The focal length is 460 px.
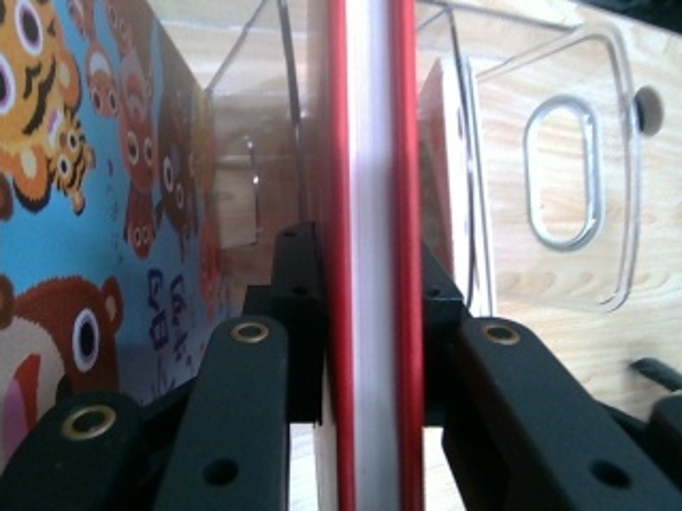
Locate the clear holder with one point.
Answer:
(582, 169)

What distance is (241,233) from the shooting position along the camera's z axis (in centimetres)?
28.5

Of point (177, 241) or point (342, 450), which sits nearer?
point (342, 450)

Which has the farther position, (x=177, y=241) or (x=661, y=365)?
(x=661, y=365)

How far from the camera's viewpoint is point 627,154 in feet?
0.75

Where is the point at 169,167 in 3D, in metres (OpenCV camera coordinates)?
(-0.060, -0.031, 0.157)

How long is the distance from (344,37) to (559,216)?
406 mm

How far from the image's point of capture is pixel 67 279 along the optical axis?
0.254ft

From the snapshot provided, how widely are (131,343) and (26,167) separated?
0.175ft

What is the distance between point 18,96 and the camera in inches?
2.60

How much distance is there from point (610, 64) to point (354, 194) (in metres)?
0.22

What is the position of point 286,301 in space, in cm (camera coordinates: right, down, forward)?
(-1.0, 0.8, 8.3)

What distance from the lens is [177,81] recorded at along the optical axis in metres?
0.18

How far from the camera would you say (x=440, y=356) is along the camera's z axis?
8.3 centimetres

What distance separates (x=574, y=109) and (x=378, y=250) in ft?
0.73

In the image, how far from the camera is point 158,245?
136 millimetres

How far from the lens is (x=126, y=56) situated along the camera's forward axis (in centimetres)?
11.8

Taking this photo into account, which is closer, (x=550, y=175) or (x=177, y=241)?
(x=177, y=241)
